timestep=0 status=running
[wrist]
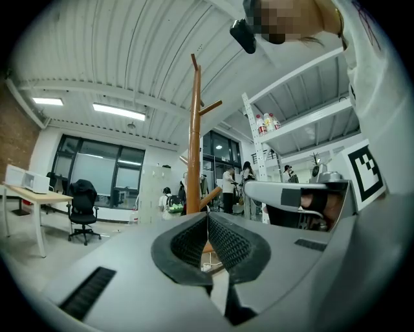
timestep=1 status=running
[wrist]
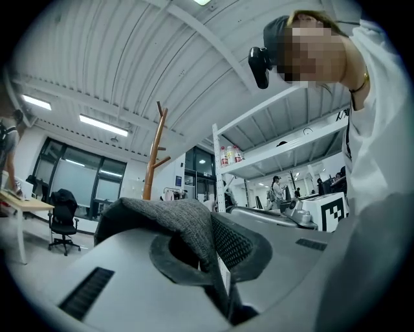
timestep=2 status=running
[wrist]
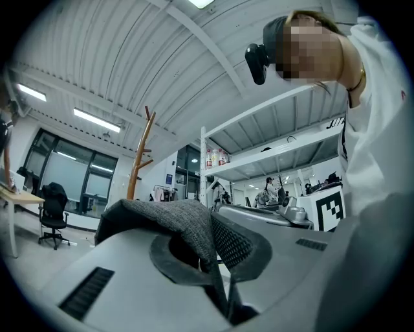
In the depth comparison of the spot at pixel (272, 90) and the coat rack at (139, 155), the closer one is the coat rack at (139, 155).
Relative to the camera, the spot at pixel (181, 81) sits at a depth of 1.32 m.
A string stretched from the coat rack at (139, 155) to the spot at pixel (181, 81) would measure 1.63 m.
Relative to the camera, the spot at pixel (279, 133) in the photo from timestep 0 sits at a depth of 0.57 m.
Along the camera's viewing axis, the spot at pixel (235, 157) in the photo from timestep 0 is 6.67 m out.
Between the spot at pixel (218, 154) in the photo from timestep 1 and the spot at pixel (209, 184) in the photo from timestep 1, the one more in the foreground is the spot at pixel (218, 154) in the photo from timestep 1.
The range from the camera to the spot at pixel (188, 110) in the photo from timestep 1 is 1.87 m.
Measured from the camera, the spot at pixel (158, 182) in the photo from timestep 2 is 3.75 m away.
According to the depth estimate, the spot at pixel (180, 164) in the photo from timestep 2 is 5.28 m from the camera.
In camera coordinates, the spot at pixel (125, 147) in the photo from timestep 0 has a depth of 3.02 m.
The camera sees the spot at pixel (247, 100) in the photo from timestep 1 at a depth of 1.66 m.
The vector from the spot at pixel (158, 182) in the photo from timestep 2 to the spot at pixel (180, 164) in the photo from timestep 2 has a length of 1.76 m.
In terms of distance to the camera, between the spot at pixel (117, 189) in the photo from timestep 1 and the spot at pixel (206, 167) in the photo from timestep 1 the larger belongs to the spot at pixel (206, 167) in the photo from timestep 1.
